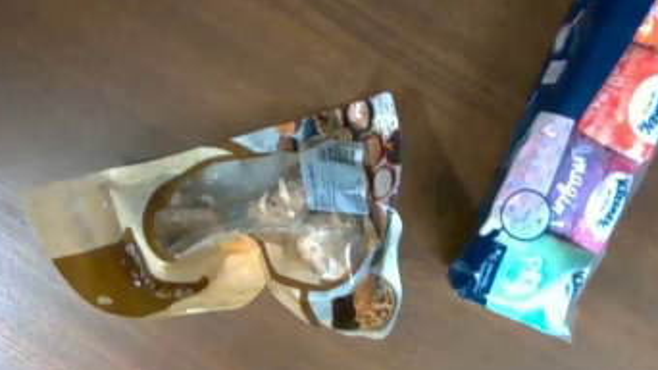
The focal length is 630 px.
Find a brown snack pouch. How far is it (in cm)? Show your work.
Location: (208, 222)
Edge pixels: (83, 296), (395, 211)
Size in the image = √((395 − 83)² + (296 − 211)²) = 323 px
True size ≈ 17.6 cm
Depth = focal length × true size / size in the image = 630 × 17.6 / 323 = 34.3 cm
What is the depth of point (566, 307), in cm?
33.7
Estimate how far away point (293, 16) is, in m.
0.375
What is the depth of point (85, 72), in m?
0.382
